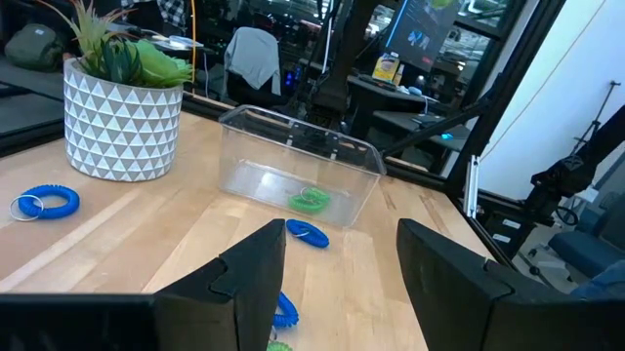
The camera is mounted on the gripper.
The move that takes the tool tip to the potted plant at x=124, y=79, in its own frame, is 230 mm left, 40 mm up and 280 mm forward.
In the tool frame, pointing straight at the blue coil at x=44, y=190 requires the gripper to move down.
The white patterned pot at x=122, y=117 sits 366 mm from the camera.
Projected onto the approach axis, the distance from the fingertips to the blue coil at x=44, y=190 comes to 212 mm.
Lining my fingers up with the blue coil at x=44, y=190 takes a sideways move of 300 mm left.
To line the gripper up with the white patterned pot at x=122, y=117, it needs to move 236 mm left.
